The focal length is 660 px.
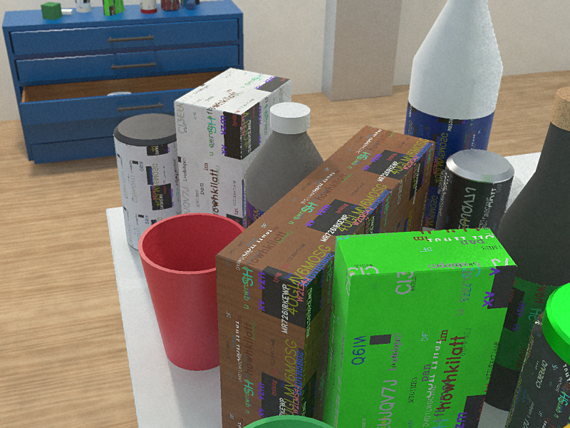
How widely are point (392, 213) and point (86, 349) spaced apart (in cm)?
128.6

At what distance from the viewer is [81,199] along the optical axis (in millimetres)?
2185

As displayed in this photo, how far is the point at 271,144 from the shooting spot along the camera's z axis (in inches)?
19.71

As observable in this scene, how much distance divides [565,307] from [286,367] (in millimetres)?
160

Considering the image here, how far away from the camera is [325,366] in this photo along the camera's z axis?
1.399 ft

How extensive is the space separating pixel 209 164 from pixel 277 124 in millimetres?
112

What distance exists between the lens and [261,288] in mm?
377

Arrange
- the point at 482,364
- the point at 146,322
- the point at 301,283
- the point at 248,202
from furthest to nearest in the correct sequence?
1. the point at 146,322
2. the point at 248,202
3. the point at 482,364
4. the point at 301,283

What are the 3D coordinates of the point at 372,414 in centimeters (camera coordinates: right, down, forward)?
(5.2, 11.9, 39.5)

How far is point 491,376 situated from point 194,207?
296mm

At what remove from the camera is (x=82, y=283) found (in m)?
1.80

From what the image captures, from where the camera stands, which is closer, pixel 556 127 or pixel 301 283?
pixel 301 283

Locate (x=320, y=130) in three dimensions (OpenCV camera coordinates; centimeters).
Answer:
(14.3, -33.6, 269.2)

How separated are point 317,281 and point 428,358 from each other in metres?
0.08

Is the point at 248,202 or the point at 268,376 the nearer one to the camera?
the point at 268,376

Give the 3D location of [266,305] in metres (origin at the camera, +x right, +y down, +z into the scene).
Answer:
(-0.010, 0.052, 0.381)

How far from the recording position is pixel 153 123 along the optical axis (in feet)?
2.00

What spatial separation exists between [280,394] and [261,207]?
0.501 ft

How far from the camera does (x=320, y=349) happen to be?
40.8cm

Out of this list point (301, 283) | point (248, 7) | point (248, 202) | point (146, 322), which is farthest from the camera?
point (248, 7)

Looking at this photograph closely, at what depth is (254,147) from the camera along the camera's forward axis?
0.58 metres

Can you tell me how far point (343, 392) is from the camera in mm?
382

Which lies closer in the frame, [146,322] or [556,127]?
[556,127]
